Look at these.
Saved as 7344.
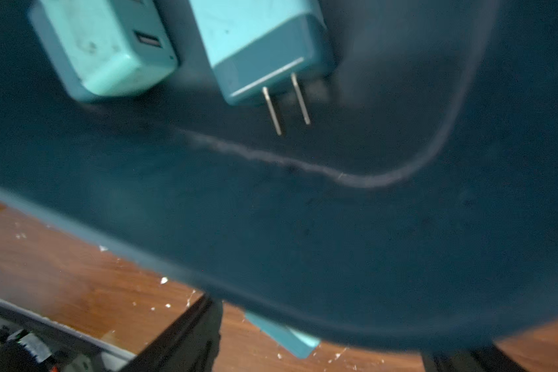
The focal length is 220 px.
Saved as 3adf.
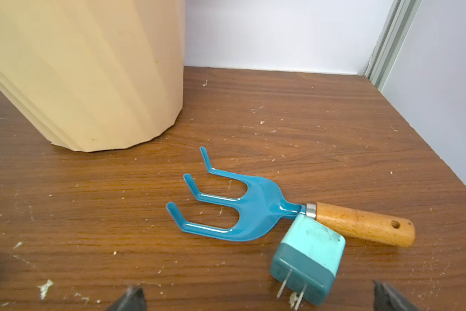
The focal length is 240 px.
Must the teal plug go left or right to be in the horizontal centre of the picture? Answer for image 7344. Right.
